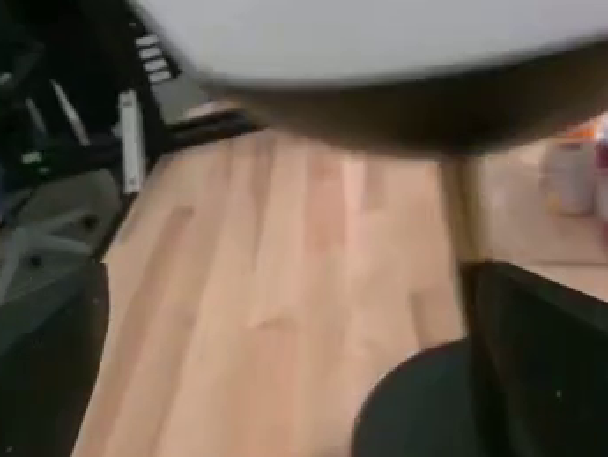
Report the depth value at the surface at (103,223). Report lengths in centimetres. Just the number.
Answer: 262.9
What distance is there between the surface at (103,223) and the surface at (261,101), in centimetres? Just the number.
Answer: 265.0
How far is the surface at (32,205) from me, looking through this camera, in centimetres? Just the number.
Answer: 294.3
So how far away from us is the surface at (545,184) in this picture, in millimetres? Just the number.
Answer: 531
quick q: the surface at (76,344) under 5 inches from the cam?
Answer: yes
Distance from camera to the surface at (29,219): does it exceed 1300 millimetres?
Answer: yes
